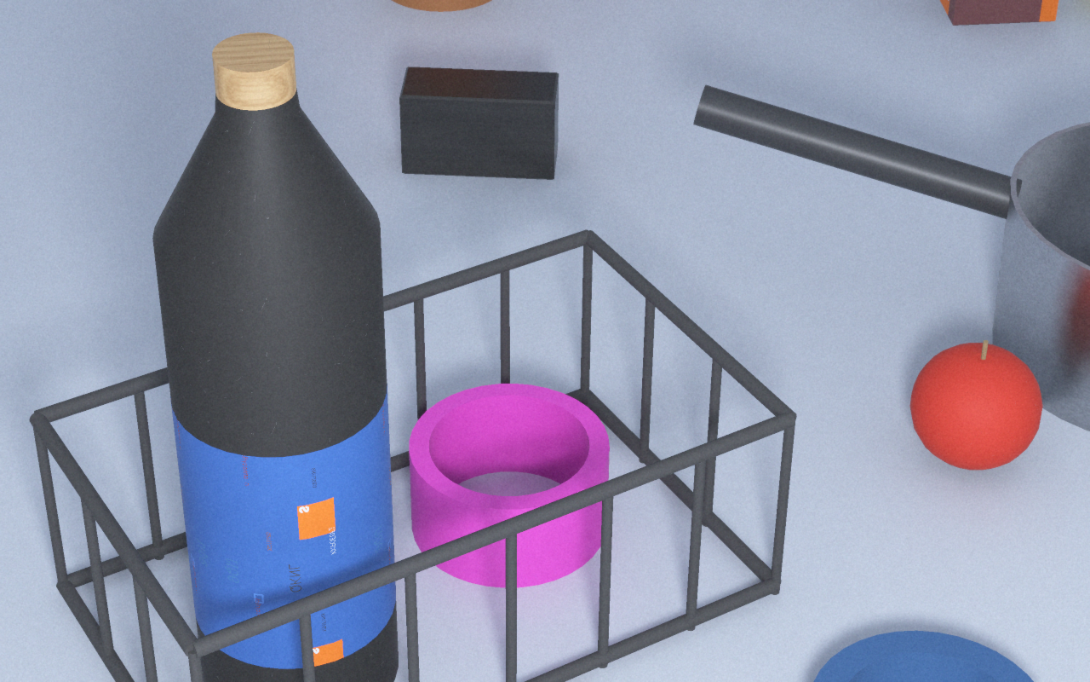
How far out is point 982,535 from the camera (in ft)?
3.57

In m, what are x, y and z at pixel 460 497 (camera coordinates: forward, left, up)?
(1.033, 0.039, -0.072)

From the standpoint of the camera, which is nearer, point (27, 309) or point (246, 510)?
point (246, 510)

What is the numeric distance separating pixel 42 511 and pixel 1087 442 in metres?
0.52

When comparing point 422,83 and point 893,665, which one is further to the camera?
point 422,83

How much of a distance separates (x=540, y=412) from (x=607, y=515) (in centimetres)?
14.7

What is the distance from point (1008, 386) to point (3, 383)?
515 mm

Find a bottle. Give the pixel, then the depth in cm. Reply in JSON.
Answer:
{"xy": [278, 379], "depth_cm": 86.4}

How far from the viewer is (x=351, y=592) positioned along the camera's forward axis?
35.38 inches

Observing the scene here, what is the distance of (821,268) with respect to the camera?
1271 mm

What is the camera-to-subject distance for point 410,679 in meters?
0.95

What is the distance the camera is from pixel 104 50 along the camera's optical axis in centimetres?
146.7

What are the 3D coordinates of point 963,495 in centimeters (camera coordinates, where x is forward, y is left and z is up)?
(111.1, -20.6, -7.6)

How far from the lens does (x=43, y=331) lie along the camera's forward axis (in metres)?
1.22

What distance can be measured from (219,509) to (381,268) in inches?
4.75

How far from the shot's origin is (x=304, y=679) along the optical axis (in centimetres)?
91.5

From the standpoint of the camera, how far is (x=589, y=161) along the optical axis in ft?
4.46

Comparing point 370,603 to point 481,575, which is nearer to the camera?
point 370,603
